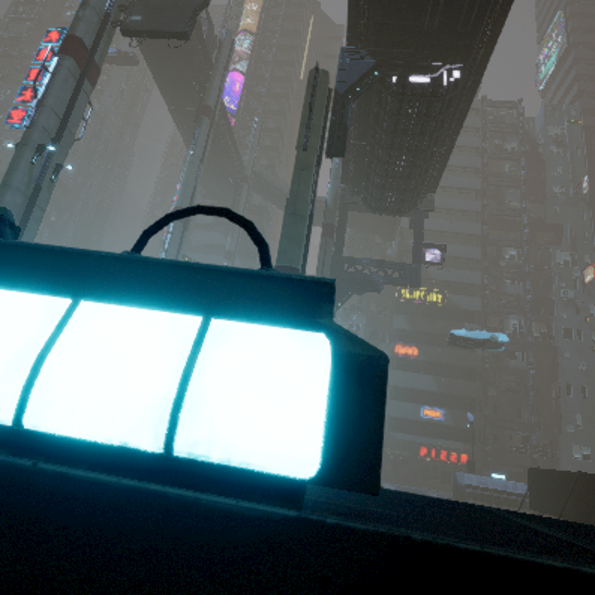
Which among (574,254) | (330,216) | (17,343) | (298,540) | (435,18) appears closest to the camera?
(298,540)

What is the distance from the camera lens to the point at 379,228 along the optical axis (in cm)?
5495

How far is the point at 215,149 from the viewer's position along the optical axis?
4897cm

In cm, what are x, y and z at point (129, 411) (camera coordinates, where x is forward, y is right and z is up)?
(87, -30, -20)

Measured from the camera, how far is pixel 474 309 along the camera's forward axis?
52743 millimetres

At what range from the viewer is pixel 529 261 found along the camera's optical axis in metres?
57.1

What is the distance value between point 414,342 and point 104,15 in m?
42.4

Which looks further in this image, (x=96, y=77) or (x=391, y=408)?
(x=391, y=408)

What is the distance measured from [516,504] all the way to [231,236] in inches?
1328

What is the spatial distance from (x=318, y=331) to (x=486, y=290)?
57.8 m

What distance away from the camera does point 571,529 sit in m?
1.52

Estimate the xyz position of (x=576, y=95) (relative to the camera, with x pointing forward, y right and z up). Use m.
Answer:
(65.94, 39.48, 28.73)

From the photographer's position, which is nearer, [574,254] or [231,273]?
[231,273]

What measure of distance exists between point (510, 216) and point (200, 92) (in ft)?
129

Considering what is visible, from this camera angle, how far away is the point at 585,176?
5963 cm

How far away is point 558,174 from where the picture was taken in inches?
2361

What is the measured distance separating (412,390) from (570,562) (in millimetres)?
52351

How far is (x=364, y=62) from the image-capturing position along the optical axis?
1783 cm

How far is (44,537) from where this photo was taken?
2.87 feet

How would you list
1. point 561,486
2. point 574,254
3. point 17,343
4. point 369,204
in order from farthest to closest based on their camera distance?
1. point 574,254
2. point 369,204
3. point 561,486
4. point 17,343

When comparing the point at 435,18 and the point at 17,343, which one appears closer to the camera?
the point at 17,343

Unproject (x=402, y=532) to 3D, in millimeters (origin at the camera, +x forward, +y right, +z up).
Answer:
(843, 170, -379)

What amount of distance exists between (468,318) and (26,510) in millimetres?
55328
